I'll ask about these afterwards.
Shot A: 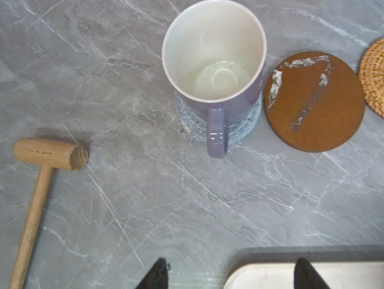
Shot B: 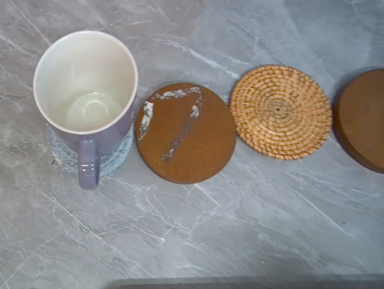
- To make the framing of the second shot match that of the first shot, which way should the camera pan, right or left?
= left
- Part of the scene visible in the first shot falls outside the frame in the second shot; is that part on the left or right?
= left
